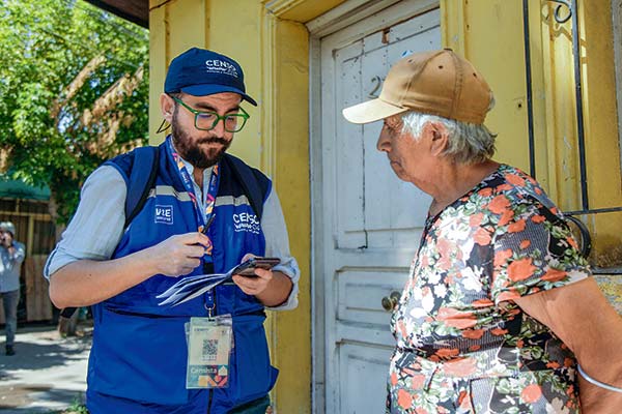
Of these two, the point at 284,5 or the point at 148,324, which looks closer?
the point at 148,324

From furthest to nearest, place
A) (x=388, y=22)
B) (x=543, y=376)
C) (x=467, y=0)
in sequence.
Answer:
(x=388, y=22) → (x=467, y=0) → (x=543, y=376)

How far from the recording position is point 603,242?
6.50 ft

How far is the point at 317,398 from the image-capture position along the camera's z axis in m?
3.50

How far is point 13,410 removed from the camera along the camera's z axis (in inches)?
225

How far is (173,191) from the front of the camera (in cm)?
186

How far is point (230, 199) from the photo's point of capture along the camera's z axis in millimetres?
1976

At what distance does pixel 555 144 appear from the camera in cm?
206

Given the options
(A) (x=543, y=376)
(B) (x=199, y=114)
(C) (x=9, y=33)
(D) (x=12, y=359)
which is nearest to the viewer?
(A) (x=543, y=376)

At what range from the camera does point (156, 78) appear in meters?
4.57

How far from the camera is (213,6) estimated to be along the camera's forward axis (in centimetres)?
413

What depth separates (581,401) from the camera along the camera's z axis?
1351 millimetres

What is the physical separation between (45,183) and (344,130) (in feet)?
29.4

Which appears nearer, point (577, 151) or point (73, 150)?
point (577, 151)

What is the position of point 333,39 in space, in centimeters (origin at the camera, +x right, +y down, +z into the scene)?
(14, -106, 356)

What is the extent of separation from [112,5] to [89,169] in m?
5.99

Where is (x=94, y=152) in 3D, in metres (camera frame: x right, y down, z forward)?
(-3.87, -0.97, 10.09)

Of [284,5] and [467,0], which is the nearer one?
[467,0]

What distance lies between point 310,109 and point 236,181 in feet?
5.45

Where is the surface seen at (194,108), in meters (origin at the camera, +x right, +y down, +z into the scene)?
(-0.40, -0.34, 1.92)

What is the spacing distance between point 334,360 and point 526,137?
1855 mm

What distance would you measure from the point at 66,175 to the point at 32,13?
3060 mm

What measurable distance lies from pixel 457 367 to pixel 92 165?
10079 mm
